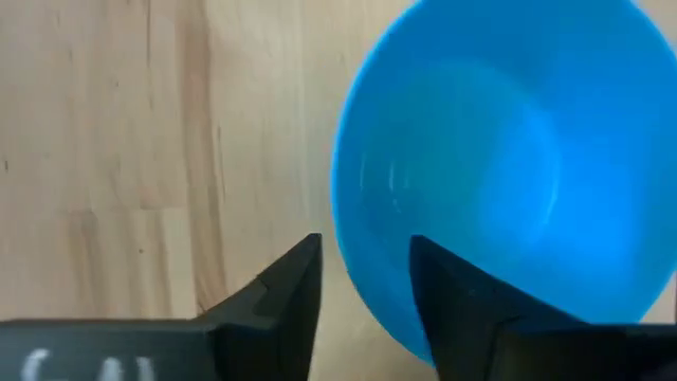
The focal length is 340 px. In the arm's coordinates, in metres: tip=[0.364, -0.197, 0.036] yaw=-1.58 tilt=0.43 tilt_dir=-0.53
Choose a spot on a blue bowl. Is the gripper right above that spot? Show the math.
Blue bowl: pixel (506, 148)
Going straight down, the gripper lands at: (369, 251)
Error right in the picture ≈ 0.064 m
Error up in the picture ≈ 0.038 m
Picture right, in the arm's axes = (cos(yaw), sin(yaw)) = (cos(-1.58), sin(-1.58)) = (-0.009, -1.000)
Picture up, in the arm's axes = (-sin(yaw), cos(yaw)) = (1.000, -0.009)
Move = error right × picture right + error up × picture up = 0.064 × (-0.009, -1.000) + 0.038 × (1.000, -0.009) = (0.037, -0.064) m
New position = tip + move = (0.364, -0.197) + (0.037, -0.064) = (0.401, -0.261) m
Distance to move = √(0.037² + (-0.064)²) = 0.074 m
Lined up (within 0.02 m)? 0.074 ≥ 0.02, so no
